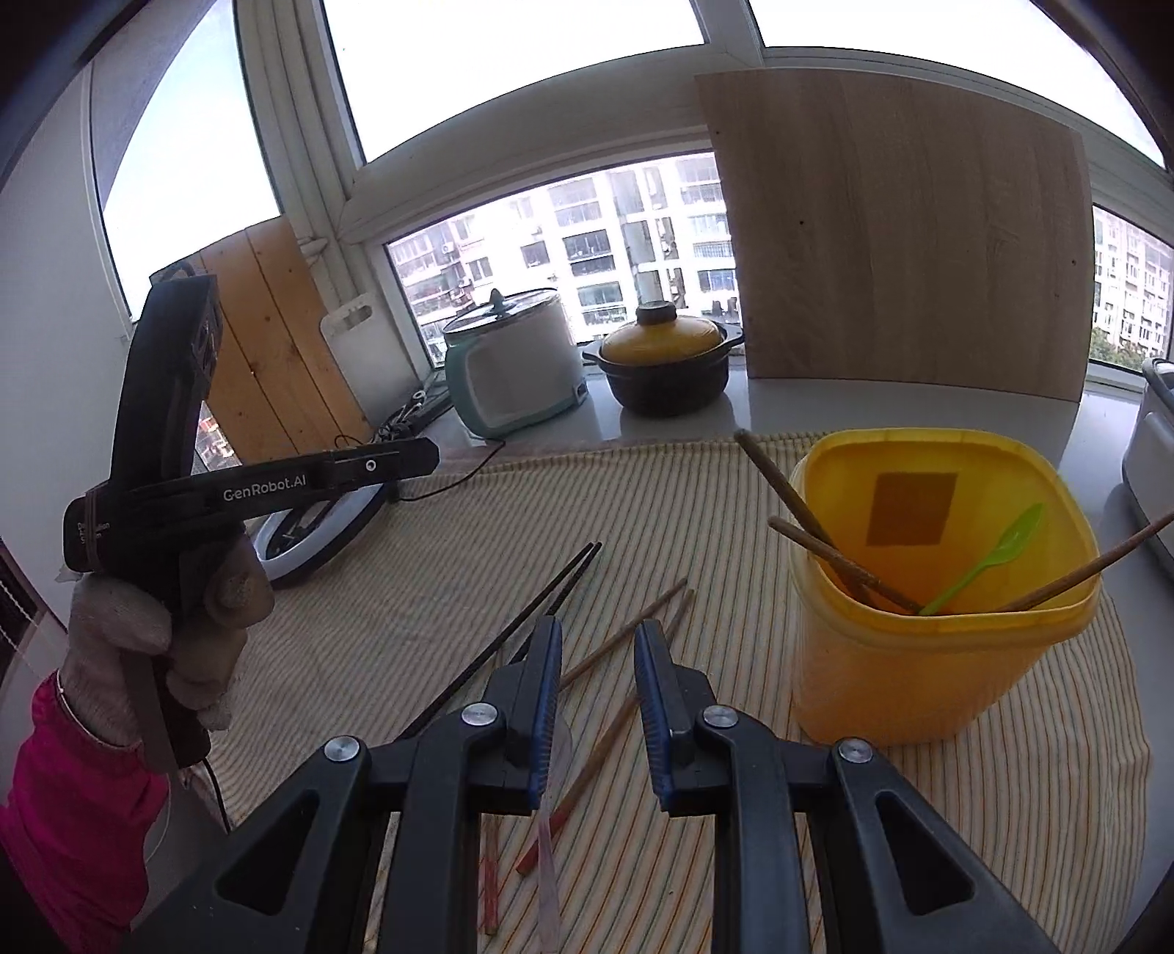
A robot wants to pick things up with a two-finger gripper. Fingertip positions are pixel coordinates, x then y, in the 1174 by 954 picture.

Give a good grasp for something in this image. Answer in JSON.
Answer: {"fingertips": [[517, 595], [575, 627]]}

